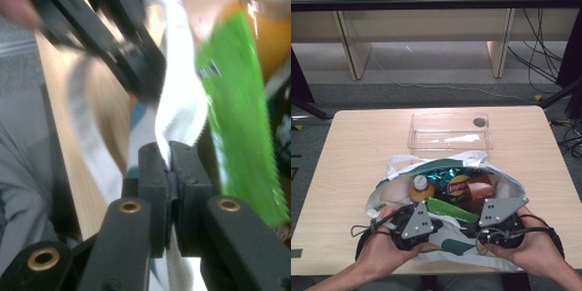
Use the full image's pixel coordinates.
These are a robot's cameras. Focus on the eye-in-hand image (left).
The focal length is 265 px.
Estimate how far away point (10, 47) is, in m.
1.274
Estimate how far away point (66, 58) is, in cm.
33.7
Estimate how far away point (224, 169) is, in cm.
13.2
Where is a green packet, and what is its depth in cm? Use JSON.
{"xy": [240, 121], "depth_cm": 13.2}
